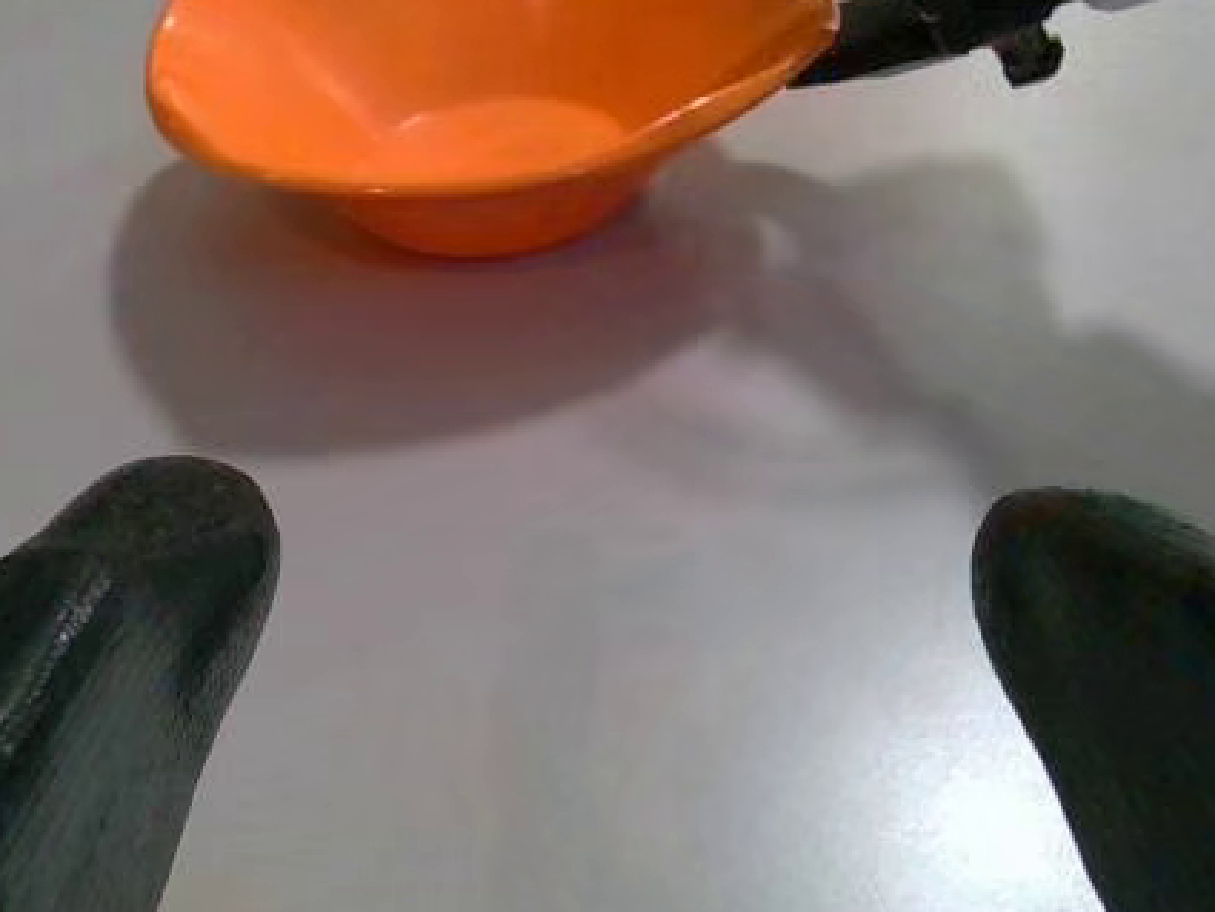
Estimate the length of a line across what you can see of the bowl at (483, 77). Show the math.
True size ≈ 17.3 cm
Opposite edges: (175, 144), (832, 2)
Apparent size = √((832 - 175)² + (144 - 2)²) = 672 px
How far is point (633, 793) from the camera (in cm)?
19.3
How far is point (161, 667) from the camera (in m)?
0.078
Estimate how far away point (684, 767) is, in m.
0.195
